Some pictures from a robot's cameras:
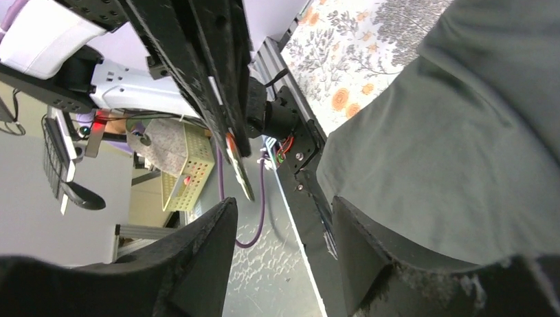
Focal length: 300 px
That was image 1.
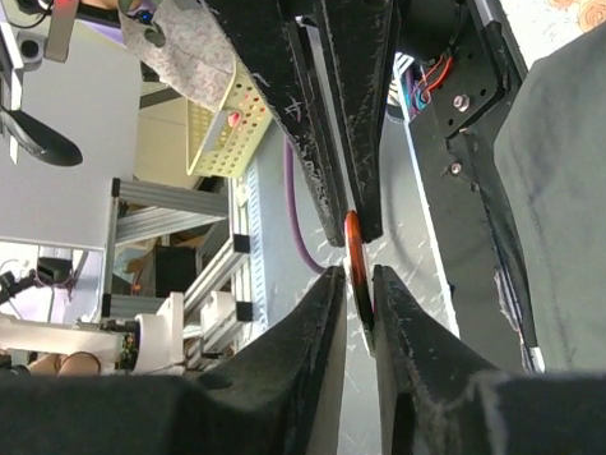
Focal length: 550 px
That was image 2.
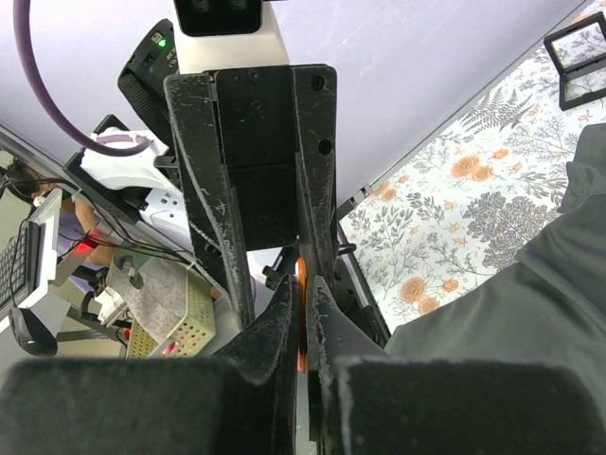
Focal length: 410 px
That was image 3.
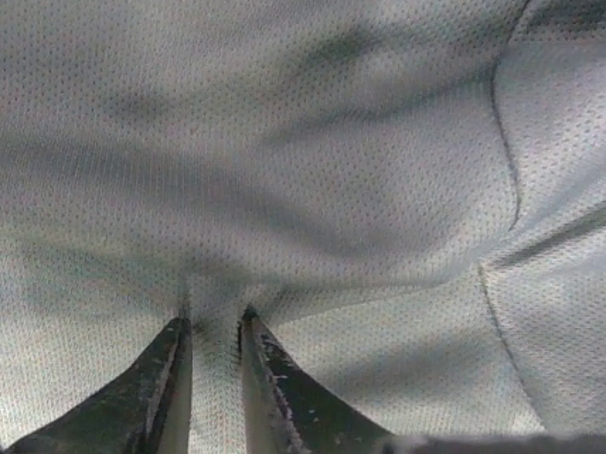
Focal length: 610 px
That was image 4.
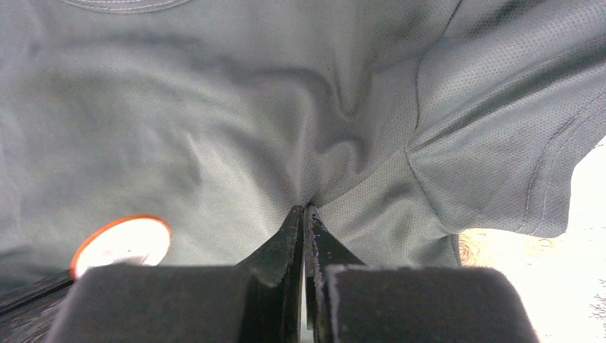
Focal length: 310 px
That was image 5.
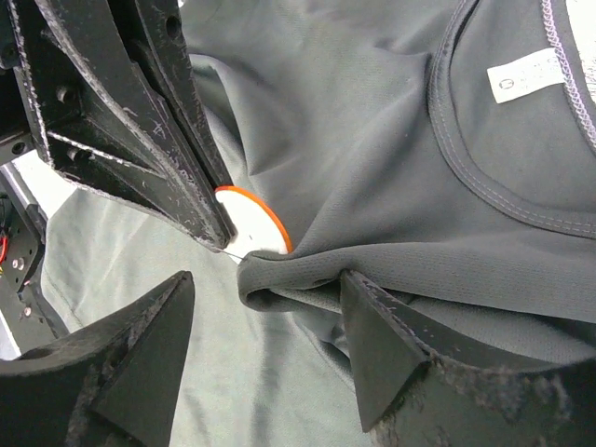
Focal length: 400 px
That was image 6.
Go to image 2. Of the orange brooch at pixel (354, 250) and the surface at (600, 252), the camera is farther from the surface at (600, 252).
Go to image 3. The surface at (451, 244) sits 56 cm from the camera.
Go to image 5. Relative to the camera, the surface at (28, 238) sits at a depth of 23 cm.
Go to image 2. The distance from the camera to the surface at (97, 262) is 229 cm.
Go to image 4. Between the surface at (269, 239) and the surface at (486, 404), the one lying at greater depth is the surface at (486, 404).
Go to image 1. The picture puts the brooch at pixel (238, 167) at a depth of 19 cm.
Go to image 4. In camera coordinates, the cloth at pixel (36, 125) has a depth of 12 cm.
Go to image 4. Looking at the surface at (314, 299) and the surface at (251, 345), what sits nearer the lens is the surface at (251, 345).
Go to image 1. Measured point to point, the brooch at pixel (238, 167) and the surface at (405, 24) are 36 cm apart.
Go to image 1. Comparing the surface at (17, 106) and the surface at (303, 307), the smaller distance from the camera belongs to the surface at (303, 307).
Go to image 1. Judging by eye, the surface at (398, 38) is 42 cm from the camera.
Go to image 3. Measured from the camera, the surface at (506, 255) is 49 cm away.
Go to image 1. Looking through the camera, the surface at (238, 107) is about 18 cm away.
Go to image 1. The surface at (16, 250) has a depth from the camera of 173 cm.
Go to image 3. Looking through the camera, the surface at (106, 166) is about 47 cm away.
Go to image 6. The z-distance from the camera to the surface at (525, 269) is 17 cm.
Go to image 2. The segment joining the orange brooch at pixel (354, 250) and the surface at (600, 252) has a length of 23 cm.
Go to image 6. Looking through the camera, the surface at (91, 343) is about 8 cm away.
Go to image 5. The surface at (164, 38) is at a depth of 17 cm.
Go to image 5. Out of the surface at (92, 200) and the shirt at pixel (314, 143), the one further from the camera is the surface at (92, 200).
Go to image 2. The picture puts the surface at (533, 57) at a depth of 39 cm.
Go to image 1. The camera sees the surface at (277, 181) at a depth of 58 cm.
